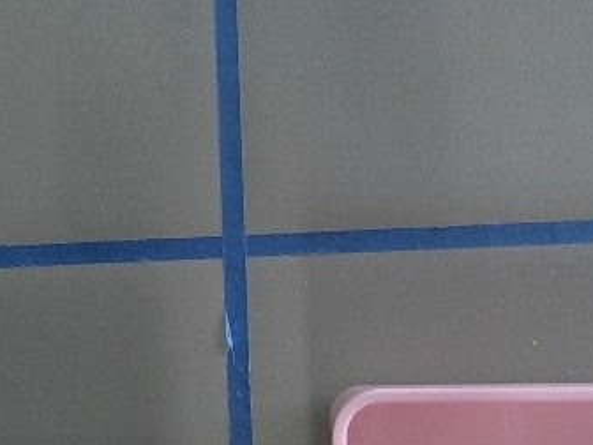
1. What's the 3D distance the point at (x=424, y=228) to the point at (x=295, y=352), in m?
0.078 meters.
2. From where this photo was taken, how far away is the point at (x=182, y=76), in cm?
36.7 centimeters.
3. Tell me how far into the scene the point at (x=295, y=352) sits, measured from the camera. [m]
0.358 meters.
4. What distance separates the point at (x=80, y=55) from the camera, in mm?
364 millimeters.
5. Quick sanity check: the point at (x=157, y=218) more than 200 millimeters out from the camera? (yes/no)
Yes.
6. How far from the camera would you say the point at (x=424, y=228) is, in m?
0.367 meters.
